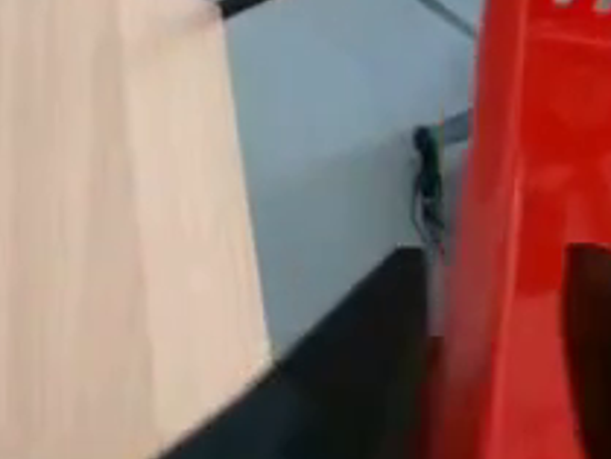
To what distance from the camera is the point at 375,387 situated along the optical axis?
71mm

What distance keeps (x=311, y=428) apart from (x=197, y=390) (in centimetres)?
29.8

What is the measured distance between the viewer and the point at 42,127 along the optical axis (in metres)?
0.328

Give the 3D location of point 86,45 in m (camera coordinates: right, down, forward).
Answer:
(-0.080, -0.069, 0.356)

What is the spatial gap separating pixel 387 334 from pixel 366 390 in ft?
0.034

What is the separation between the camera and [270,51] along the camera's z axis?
2.410 m

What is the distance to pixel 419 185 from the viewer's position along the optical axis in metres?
2.954

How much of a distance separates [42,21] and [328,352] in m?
0.291

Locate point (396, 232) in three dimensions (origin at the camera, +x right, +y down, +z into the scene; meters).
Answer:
(0.267, 0.004, 2.737)

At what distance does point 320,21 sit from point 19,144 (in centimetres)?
244.9

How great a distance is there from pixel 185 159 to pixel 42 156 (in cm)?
7.4

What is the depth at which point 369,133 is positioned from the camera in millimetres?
2777

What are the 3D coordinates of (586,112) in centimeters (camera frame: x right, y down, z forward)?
(5.1, -2.1, 16.8)

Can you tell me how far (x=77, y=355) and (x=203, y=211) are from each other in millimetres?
91

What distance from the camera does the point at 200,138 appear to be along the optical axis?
39.8 centimetres

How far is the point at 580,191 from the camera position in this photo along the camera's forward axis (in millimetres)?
163

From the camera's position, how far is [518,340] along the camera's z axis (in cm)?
15.1

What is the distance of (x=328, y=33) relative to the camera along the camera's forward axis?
2707 millimetres
